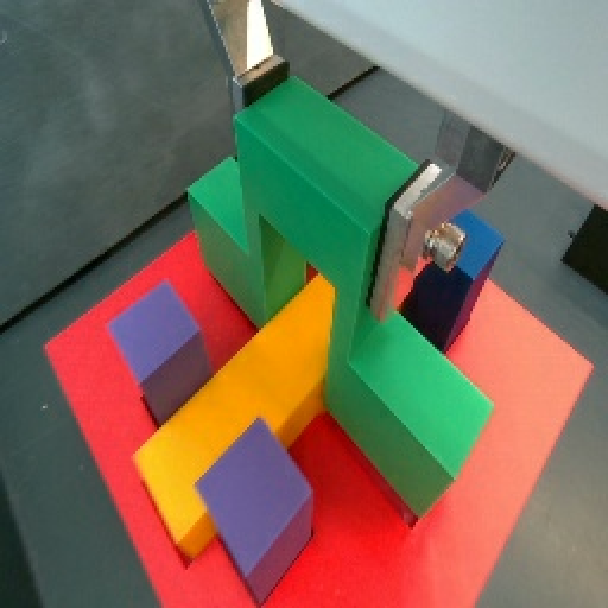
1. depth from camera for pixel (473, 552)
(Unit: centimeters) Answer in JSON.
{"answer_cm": 17}
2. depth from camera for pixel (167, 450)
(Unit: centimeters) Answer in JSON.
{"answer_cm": 16}
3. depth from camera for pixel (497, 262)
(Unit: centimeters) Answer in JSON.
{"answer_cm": 32}
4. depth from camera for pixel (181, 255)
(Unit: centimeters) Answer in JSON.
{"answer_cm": 25}
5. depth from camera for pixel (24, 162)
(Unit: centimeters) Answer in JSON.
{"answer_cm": 29}
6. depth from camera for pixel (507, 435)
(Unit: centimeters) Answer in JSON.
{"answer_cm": 19}
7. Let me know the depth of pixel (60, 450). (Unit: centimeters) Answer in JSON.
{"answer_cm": 25}
